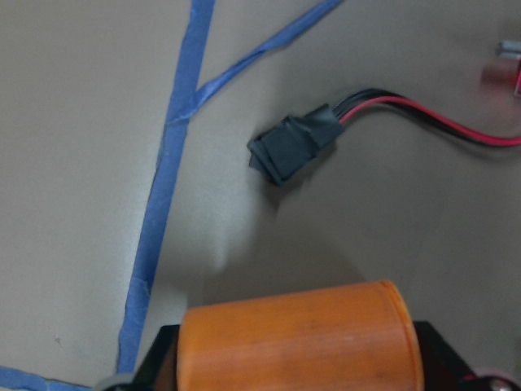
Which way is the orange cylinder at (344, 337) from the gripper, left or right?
right
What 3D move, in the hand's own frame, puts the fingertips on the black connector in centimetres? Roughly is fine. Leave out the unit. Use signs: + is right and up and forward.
(0, 8, -1)
